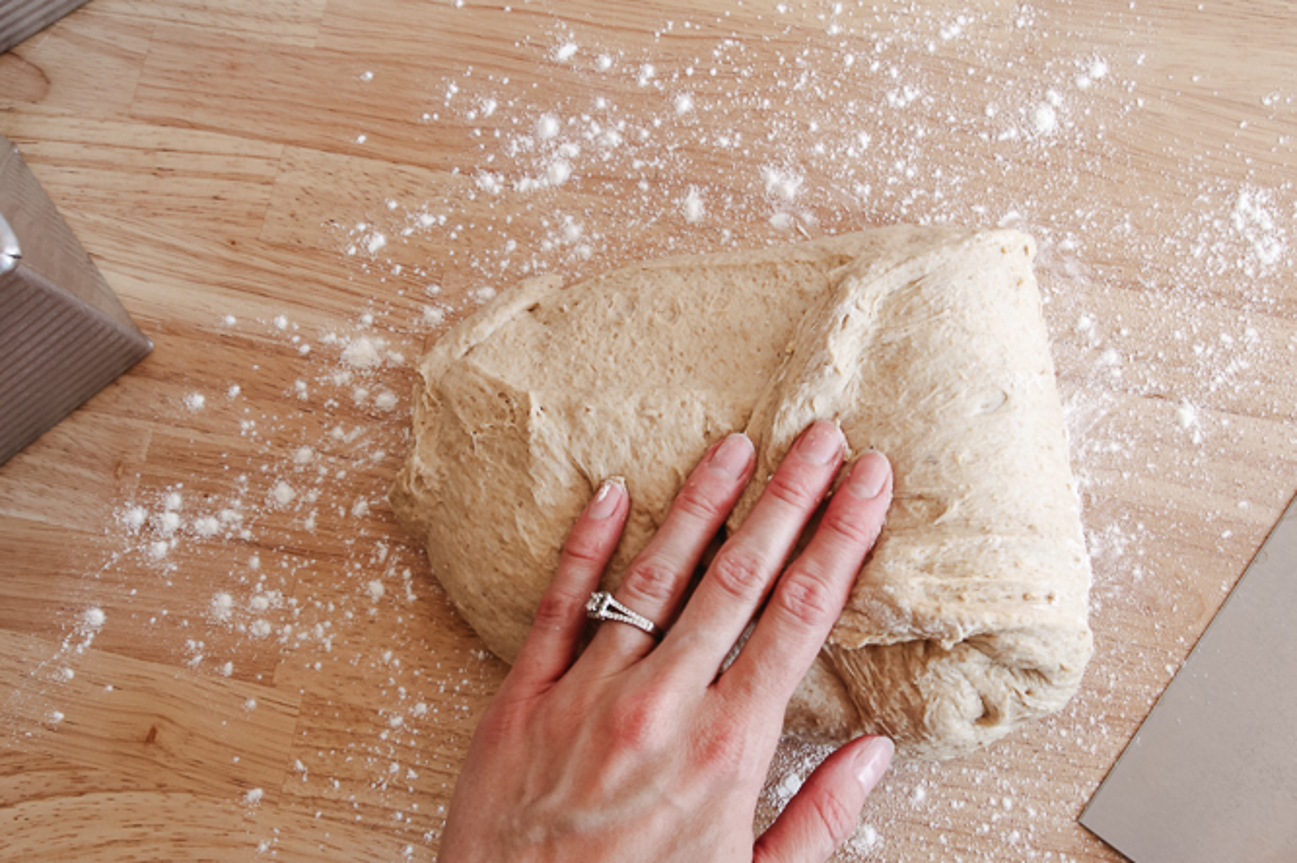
Prompt: Any idea how wide the dough at (x=776, y=374) is? Reply in plain English.
Response: The dough at (x=776, y=374): about 19.8 cm.

Prompt: what is distance of the dough at (x=776, y=374) to the camera
Reply in plain English.
Response: The dough at (x=776, y=374) sits about 31.2 cm away.

